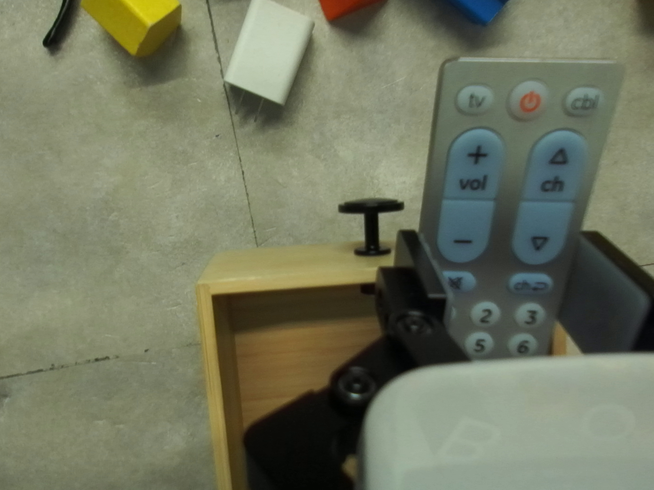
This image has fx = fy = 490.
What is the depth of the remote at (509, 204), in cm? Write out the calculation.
Physical size ≈ 4.8 cm
Edges: (424, 193), (583, 215)
Size in pixels = √((583 - 424)² + (215 - 193)²) = 161 px
Depth = focal length × physical size / size in pixels = 490 × 4.8 / 161 = 14.6 cm
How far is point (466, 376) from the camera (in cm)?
7.9
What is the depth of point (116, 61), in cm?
30.8
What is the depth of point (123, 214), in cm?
33.1
